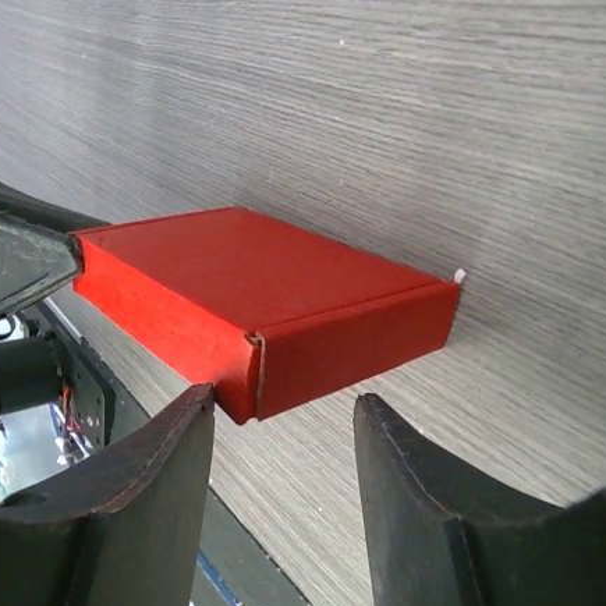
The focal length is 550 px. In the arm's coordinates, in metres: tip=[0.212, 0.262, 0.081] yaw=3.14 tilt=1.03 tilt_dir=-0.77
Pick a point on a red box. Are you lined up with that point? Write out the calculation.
Red box: at (261, 307)
Where the gripper would land, going straight down: (283, 399)
Error right in the image ≈ -0.007 m
Error up in the image ≈ 0.025 m
Image right, in the arm's axes = (cos(yaw), sin(yaw)) = (cos(3.14), sin(3.14)) = (-1.000, 0.002)
Image up, in the arm's axes = (-sin(yaw), cos(yaw)) = (-0.002, -1.000)
Move = error right × image right + error up × image up = -0.007 × (-1.000, 0.002) + 0.025 × (-0.002, -1.000) = (0.007, -0.025) m
Target = tip + move = (0.212, 0.262) + (0.007, -0.025) = (0.219, 0.237) m
Distance to move = √(0.007² + (-0.025)²) = 0.026 m
Lined up (within 0.02 m)? 0.026 ≥ 0.02, so no
